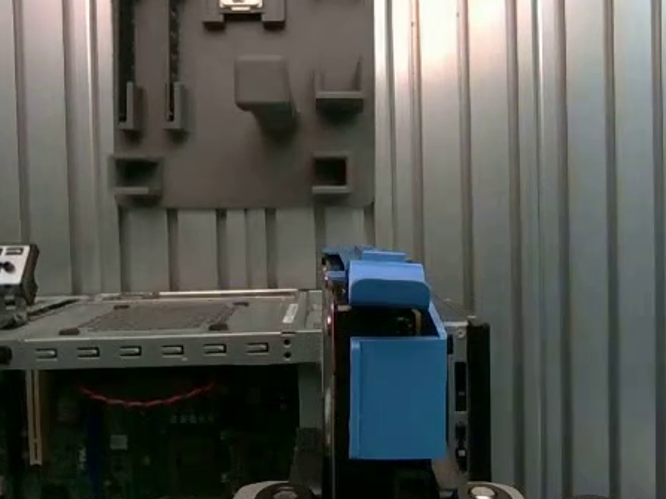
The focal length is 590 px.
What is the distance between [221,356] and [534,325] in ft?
0.929

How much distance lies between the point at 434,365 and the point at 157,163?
1.249 ft

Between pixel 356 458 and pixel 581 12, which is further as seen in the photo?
pixel 581 12

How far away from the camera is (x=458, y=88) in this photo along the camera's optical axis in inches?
18.56

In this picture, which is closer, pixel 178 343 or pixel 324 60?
pixel 178 343

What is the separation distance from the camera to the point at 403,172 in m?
0.475

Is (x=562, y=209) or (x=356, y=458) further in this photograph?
(x=562, y=209)

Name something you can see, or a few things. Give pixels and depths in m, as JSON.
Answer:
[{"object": "grey slotted plastic plate", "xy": [242, 73], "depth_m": 0.327}]

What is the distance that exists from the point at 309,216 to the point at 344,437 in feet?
1.182

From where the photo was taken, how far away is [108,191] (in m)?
0.477

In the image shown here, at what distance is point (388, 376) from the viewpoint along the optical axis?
0.118m

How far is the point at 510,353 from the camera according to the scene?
0.484 metres

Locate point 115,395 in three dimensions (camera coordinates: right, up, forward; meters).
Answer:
(-0.170, -0.114, 0.465)

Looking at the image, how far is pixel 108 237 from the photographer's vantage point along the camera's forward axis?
479mm

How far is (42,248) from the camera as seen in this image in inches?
18.92

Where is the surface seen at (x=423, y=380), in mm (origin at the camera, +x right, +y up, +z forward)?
(18, -26, 118)

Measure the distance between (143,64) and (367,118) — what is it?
0.595 feet

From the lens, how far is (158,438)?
1.536 ft
